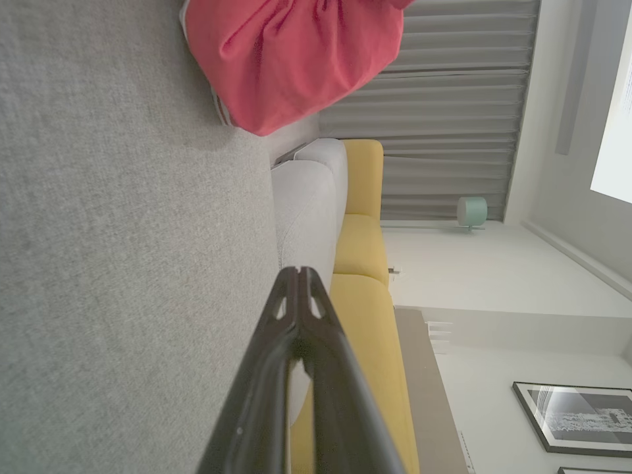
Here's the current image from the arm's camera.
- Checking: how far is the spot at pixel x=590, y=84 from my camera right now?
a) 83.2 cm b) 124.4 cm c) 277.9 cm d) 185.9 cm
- c
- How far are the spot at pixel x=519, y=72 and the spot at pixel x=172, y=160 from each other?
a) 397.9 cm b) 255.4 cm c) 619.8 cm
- a
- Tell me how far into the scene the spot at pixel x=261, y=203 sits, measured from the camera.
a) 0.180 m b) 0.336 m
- b
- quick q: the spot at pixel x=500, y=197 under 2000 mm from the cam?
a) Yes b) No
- b
